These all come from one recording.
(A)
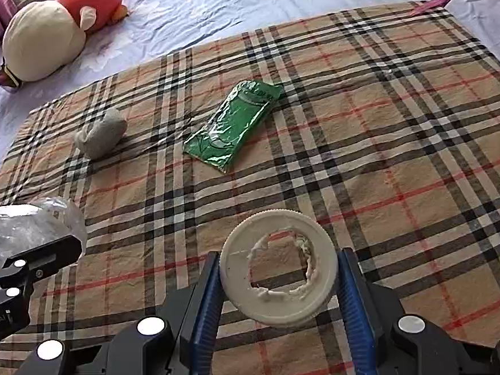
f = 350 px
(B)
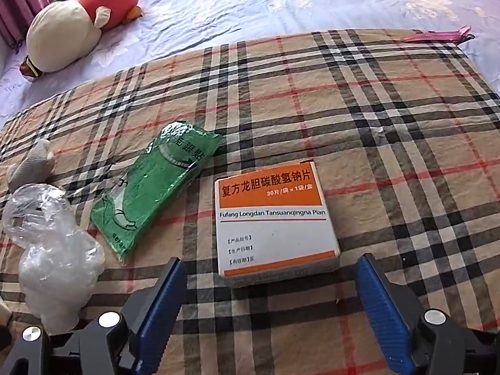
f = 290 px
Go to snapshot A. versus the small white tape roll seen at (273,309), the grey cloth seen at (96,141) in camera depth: farther
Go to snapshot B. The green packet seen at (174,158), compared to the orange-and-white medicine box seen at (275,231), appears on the left side in the image.
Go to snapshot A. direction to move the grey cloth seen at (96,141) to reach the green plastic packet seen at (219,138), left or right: right
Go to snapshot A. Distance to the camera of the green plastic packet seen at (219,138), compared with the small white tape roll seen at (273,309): farther.
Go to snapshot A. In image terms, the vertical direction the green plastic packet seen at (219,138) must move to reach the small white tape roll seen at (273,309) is down.
